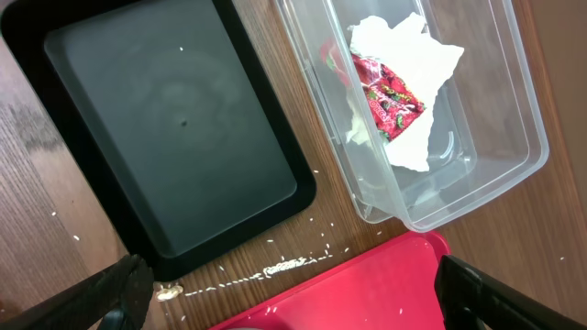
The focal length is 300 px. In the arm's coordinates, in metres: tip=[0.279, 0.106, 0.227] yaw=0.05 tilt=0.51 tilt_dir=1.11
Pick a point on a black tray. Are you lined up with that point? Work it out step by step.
Black tray: pixel (196, 170)
Spot straight below the gripper: (234, 193)
Offset right in the picture ≈ -0.040 m
Offset up in the picture ≈ 0.024 m
Picture right, in the arm's axes = (cos(yaw), sin(yaw)) = (cos(0.05), sin(0.05)) = (0.999, 0.050)
Picture up, in the arm's axes = (-sin(yaw), cos(yaw)) = (-0.050, 0.999)
Move = offset right × picture right + offset up × picture up = -0.040 × (0.999, 0.050) + 0.024 × (-0.050, 0.999) = (-0.041, 0.022) m
Target = tip + move = (0.279, 0.106) + (-0.041, 0.022) = (0.238, 0.128) m
Distance to move = √((-0.041)² + 0.022²) = 0.047 m
Lined up (within 0.02 m)? 0.047 ≥ 0.02, so no
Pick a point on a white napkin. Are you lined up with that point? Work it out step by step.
White napkin: pixel (423, 60)
Spot straight below the gripper: (234, 193)
Offset right in the picture ≈ 0.207 m
Offset up in the picture ≈ 0.152 m
Picture right, in the arm's axes = (cos(yaw), sin(yaw)) = (cos(0.05), sin(0.05)) = (0.999, 0.050)
Picture up, in the arm's axes = (-sin(yaw), cos(yaw)) = (-0.050, 0.999)
Move = offset right × picture right + offset up × picture up = 0.207 × (0.999, 0.050) + 0.152 × (-0.050, 0.999) = (0.199, 0.162) m
Target = tip + move = (0.279, 0.106) + (0.199, 0.162) = (0.478, 0.268) m
Distance to move = √(0.199² + 0.162²) = 0.257 m
Lined up (within 0.02 m)? 0.257 ≥ 0.02, so no
